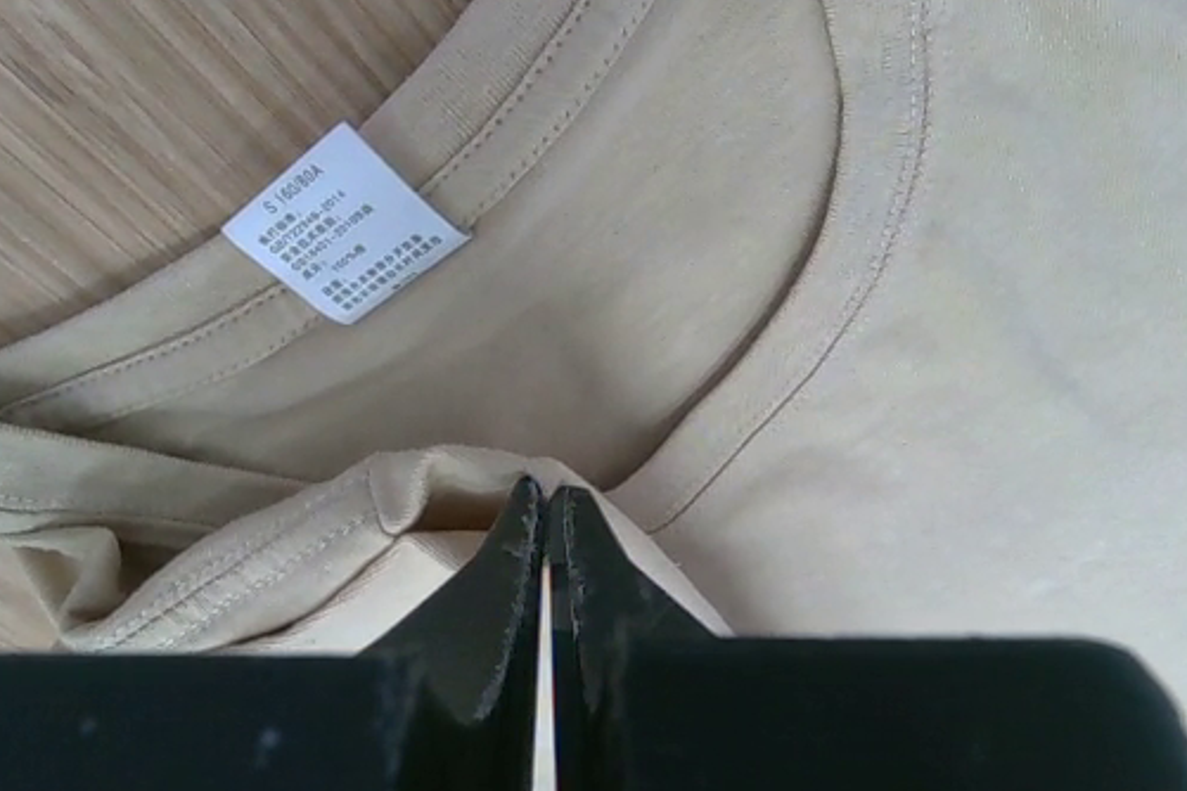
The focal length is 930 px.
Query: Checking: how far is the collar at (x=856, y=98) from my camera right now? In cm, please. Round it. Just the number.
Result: 17
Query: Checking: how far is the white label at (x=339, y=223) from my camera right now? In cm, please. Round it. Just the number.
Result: 16
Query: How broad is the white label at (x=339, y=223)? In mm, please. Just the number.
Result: 31
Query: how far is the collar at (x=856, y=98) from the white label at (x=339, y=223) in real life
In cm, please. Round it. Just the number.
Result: 10
